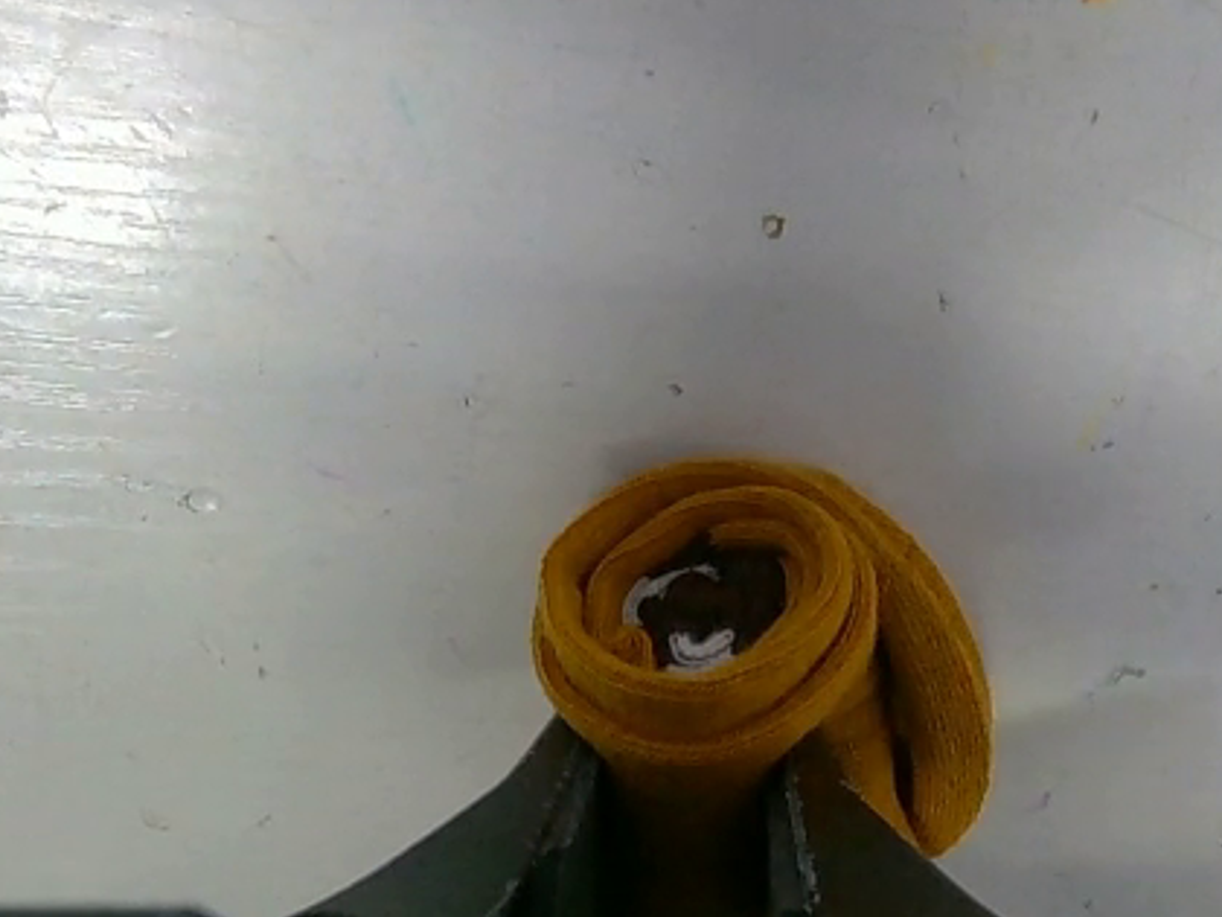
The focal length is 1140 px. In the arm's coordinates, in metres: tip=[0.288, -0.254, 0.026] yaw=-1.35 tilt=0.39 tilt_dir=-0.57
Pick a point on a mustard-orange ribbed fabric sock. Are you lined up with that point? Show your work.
Mustard-orange ribbed fabric sock: at (664, 740)
Where the gripper would land: (701, 722)
Offset right in the picture ≈ -0.009 m
Offset up in the picture ≈ 0.017 m
Picture right, in the arm's axes = (cos(yaw), sin(yaw)) = (cos(-1.35), sin(-1.35)) = (0.219, -0.976)
Picture up, in the arm's axes = (-sin(yaw), cos(yaw)) = (0.976, 0.219)
Move = offset right * picture right + offset up * picture up = -0.009 * (0.219, -0.976) + 0.017 * (0.976, 0.219) = (0.015, 0.013) m
New position = tip + move = (0.288, -0.254) + (0.015, 0.013) = (0.303, -0.241) m
Distance to move = sqrt(0.015^2 + 0.013^2) = 0.01985 m
Lined up (within 0.02 m)? 0.01985 < 0.02, so yes
